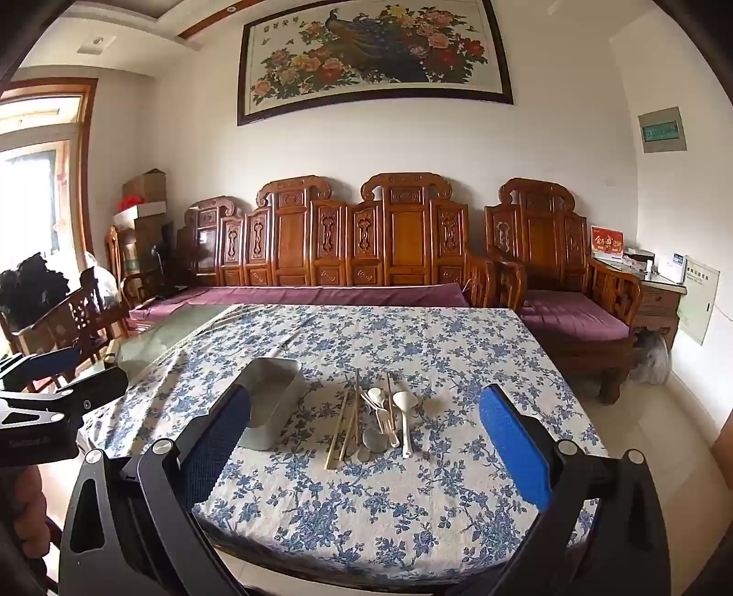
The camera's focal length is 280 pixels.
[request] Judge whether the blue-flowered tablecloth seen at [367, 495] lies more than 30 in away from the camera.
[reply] no
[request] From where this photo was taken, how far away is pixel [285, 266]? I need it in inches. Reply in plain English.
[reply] Relative to the camera, pixel [285, 266] sits at a depth of 67.4 in.
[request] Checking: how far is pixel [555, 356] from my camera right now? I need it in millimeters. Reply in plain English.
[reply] The camera is separated from pixel [555, 356] by 937 mm.
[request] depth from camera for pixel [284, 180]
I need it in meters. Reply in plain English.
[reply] Looking through the camera, pixel [284, 180] is about 1.615 m away.
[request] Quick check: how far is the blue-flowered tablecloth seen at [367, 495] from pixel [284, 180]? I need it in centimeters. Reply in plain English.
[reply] Straight-line distance, the blue-flowered tablecloth seen at [367, 495] to pixel [284, 180]: 175.4 cm.
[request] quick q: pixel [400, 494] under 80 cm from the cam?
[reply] yes
